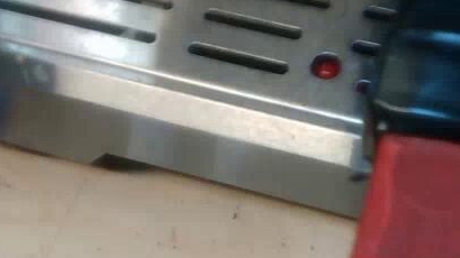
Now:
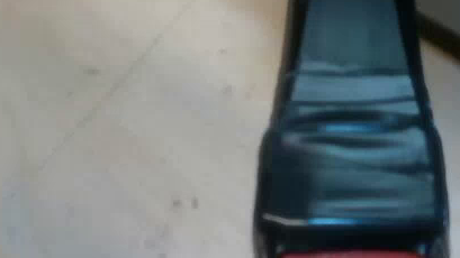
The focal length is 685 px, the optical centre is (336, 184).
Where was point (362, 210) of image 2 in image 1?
moved
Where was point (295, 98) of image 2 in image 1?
moved
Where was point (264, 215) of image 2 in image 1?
on the gripper
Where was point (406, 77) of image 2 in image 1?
moved
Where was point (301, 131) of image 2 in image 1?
moved
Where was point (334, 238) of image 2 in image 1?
moved
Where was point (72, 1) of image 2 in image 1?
out of view
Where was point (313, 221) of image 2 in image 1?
moved
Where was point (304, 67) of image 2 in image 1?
moved
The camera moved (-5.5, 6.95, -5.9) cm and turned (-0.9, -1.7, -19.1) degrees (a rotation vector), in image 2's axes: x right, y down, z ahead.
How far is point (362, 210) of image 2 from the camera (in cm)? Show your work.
Same point in image 1: it moved, so can't triangulate
Depth by eye ~ 9.2 cm
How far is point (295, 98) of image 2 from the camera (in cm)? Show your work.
Same point in image 1: it moved, so can't triangulate
Depth by eye ~ 10.3 cm
